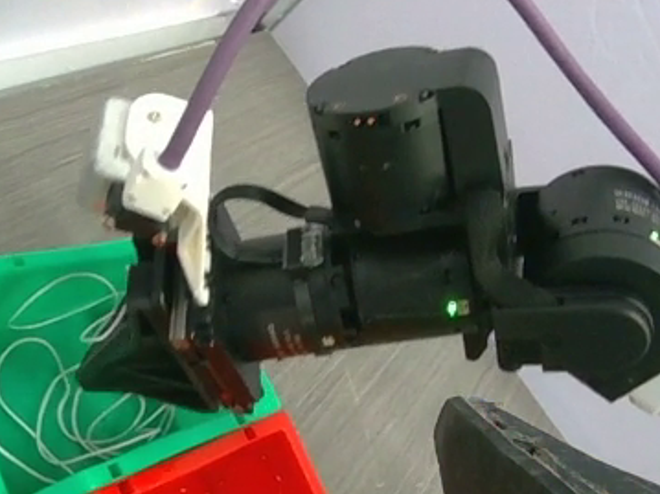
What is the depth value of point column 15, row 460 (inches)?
15.6 inches.
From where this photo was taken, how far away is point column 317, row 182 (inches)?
29.8 inches.
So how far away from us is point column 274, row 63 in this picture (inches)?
32.1 inches.
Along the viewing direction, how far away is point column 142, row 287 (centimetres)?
32.7 centimetres.
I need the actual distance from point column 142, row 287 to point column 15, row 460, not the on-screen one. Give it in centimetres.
14.6 centimetres.
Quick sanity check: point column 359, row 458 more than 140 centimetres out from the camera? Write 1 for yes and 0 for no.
0
